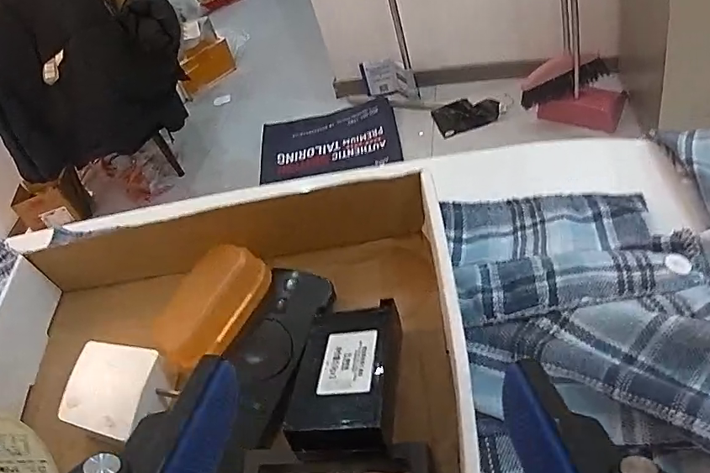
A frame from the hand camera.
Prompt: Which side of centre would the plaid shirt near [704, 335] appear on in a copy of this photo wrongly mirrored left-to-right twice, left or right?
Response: right

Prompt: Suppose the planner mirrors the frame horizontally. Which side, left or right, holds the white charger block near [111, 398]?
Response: right

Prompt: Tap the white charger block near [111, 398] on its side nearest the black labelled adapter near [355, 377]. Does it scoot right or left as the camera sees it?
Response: left

